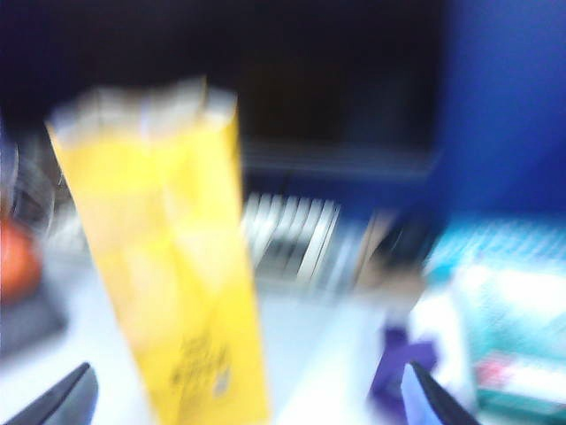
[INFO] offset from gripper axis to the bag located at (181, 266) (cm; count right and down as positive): [-7, 9]
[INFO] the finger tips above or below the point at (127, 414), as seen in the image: above
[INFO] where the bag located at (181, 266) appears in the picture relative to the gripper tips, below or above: above
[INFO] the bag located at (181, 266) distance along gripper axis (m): 0.15
